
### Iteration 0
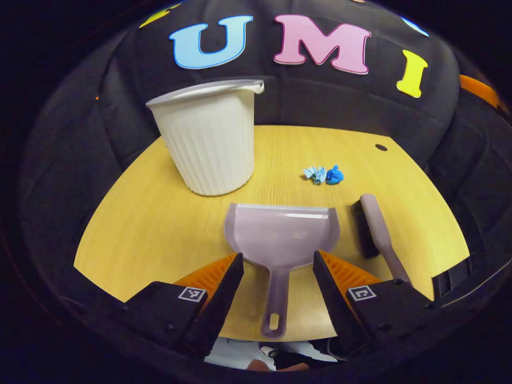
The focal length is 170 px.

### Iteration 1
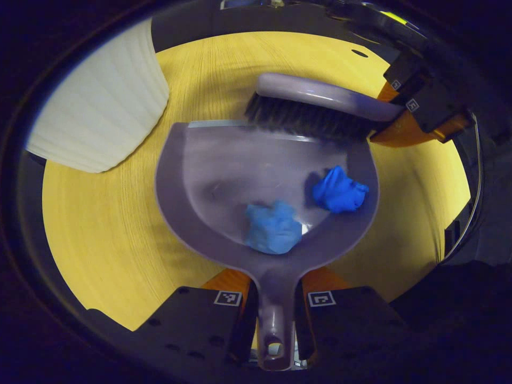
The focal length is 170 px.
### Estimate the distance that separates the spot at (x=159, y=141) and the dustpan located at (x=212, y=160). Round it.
4 in

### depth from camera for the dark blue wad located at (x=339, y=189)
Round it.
5 in

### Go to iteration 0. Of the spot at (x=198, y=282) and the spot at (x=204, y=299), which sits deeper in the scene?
The spot at (x=198, y=282)

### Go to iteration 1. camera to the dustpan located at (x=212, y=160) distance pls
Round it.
6 in

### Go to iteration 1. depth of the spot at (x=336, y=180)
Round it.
5 in

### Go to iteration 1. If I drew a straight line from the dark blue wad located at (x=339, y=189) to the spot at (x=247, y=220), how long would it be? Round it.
4 in

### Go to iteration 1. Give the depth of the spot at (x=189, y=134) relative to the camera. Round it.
7 in

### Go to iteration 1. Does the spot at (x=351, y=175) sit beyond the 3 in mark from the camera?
Yes

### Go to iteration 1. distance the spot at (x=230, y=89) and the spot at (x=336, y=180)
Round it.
8 in

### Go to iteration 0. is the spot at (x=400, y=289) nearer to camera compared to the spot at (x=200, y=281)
Yes

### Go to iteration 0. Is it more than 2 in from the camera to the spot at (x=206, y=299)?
Yes

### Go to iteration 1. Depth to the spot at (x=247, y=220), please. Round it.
6 in

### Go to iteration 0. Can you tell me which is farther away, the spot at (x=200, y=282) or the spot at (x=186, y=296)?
The spot at (x=200, y=282)

